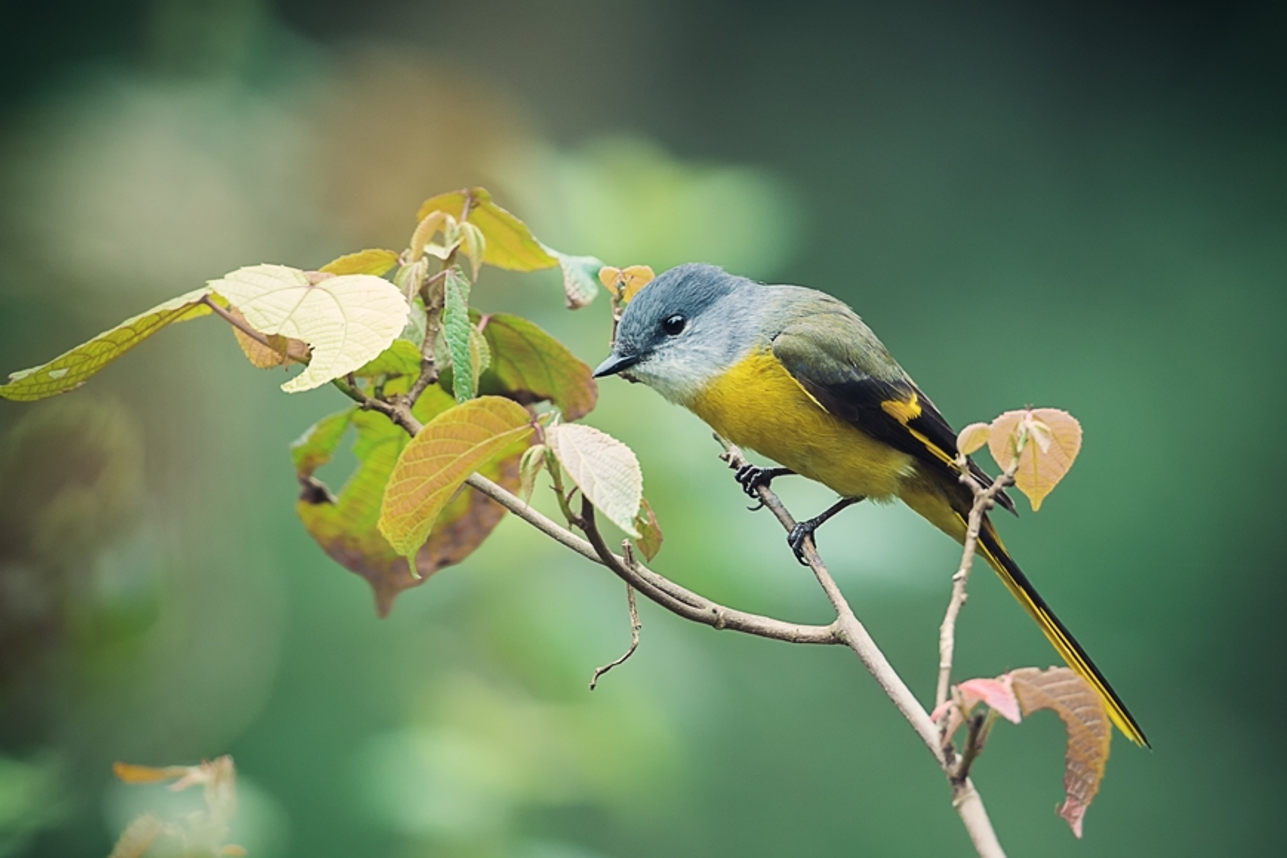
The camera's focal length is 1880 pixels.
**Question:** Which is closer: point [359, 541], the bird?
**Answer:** point [359, 541]

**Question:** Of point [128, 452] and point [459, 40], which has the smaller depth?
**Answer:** point [128, 452]

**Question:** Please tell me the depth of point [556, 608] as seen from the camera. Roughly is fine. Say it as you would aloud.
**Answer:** sixty centimetres

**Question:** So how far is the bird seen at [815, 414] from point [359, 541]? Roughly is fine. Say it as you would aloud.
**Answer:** fifteen centimetres

